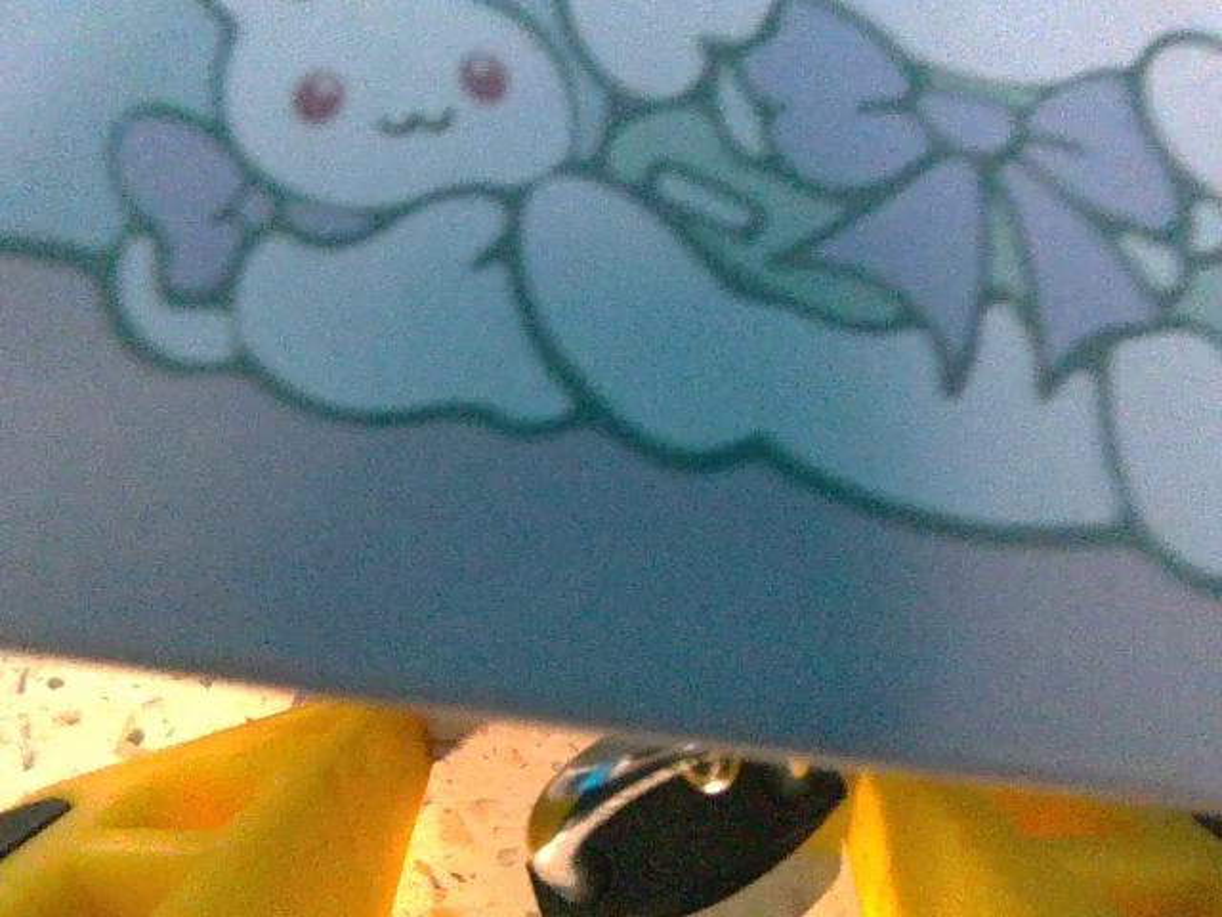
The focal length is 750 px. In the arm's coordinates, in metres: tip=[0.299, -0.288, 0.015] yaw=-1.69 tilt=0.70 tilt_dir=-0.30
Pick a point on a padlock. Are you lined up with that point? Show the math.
Padlock: at (669, 862)
Spot straight below the gripper: (620, 730)
Offset right in the image ≈ 0.003 m
Offset up in the image ≈ -0.012 m
Image right, in the arm's axes = (cos(yaw), sin(yaw)) = (cos(-1.69), sin(-1.69)) = (-0.119, -0.993)
Image up, in the arm's axes = (-sin(yaw), cos(yaw)) = (0.993, -0.119)
Move = offset right × image right + offset up × image up = 0.003 × (-0.119, -0.993) + (-0.012) × (0.993, -0.119) = (-0.012, -0.002) m
New position = tip + move = (0.299, -0.288) + (-0.012, -0.002) = (0.287, -0.290) m
Length of the move = √((-0.012)² + (-0.002)²) = 0.012 m
Lined up (within 0.02 m)? 0.012 < 0.02, so yes
